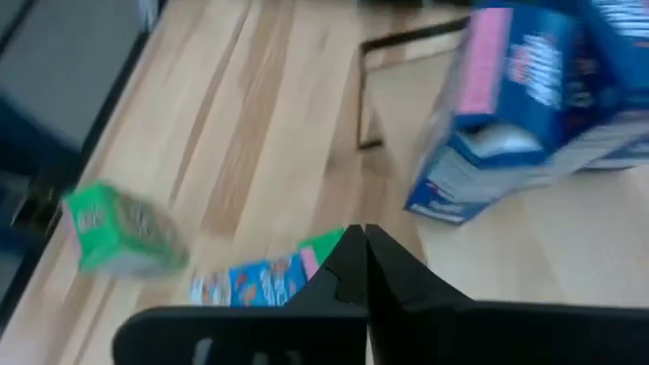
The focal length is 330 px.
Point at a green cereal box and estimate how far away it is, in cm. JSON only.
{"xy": [127, 238], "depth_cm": 28.7}
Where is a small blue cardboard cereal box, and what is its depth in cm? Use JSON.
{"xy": [258, 284], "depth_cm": 33.2}
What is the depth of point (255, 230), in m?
0.40
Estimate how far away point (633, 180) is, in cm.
23.6
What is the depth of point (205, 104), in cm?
45.8
